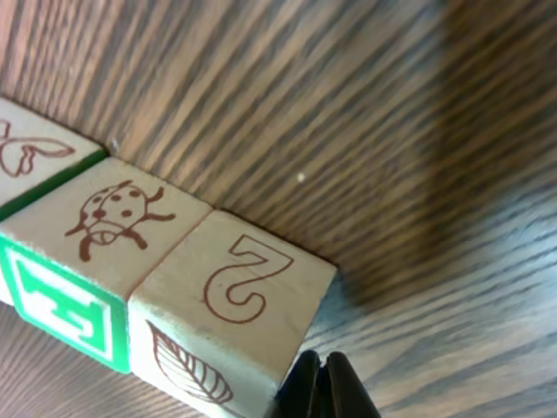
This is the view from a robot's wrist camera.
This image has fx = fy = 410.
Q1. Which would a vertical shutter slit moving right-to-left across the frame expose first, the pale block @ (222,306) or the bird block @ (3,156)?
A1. the pale block

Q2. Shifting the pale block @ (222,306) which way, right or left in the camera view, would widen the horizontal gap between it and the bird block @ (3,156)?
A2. right

